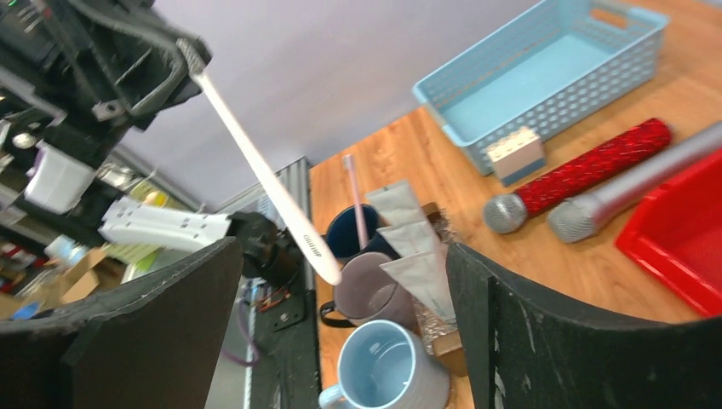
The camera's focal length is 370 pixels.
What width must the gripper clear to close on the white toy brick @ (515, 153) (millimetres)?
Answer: ~72 mm
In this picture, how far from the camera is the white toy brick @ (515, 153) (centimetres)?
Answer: ~48.5 cm
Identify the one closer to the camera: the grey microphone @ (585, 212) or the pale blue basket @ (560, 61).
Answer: the grey microphone
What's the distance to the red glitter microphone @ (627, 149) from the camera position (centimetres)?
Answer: ~42.7 cm
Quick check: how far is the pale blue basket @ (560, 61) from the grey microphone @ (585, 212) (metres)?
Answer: ~0.337 m
